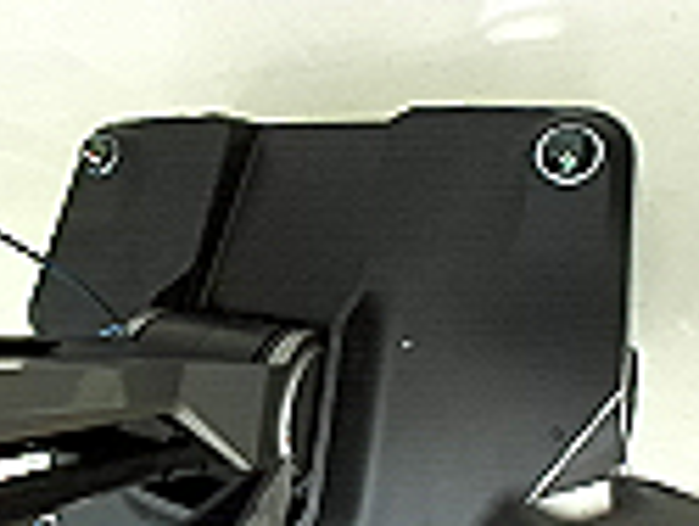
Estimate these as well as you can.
<question>Would you say pixel (260, 366) sits under 20 centimetres away from the camera? Answer yes or no.</question>
<answer>No.</answer>
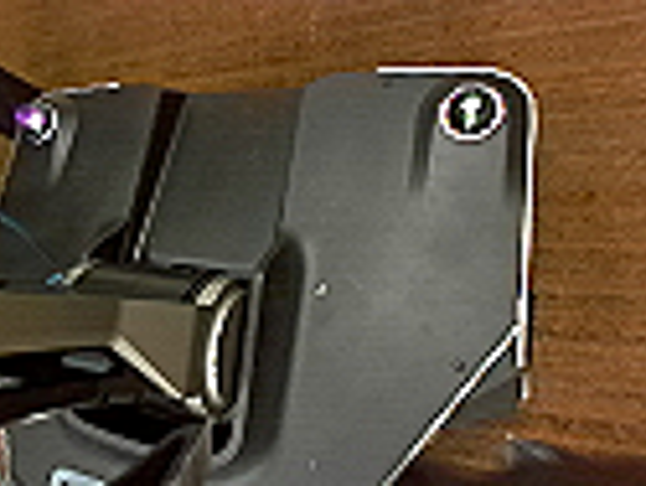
<question>Would you say pixel (338, 147) sits under 30 centimetres away from the camera? Answer yes or no.</question>
<answer>No.</answer>
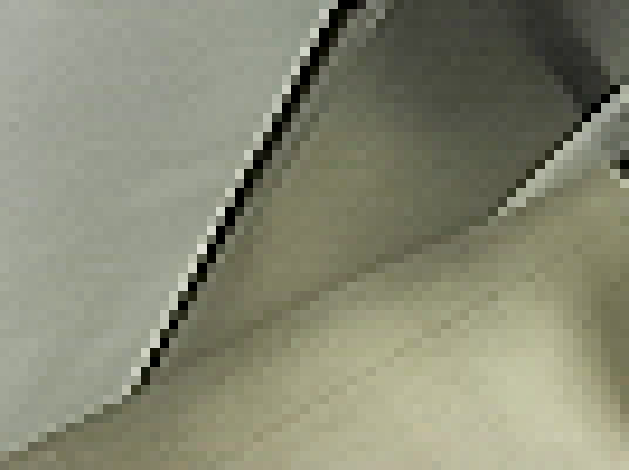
<question>Would you say pixel (577, 98) sits under 50 centimetres away from the camera? Answer yes or no.</question>
<answer>No.</answer>
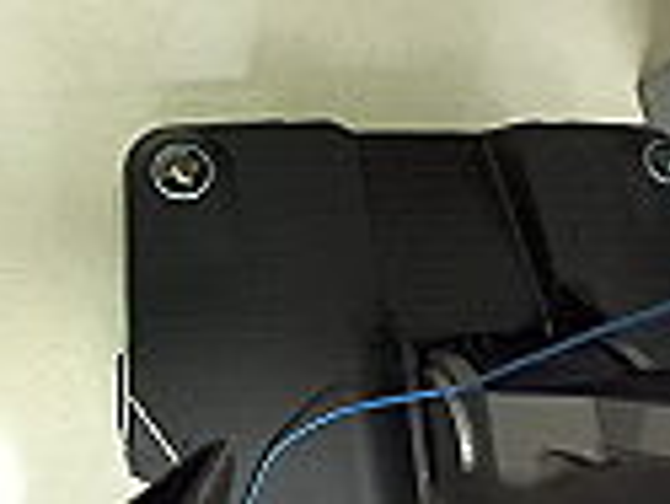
<question>Would you say pixel (538, 469) sits under 10 centimetres away from the camera? Answer yes or no.</question>
<answer>No.</answer>
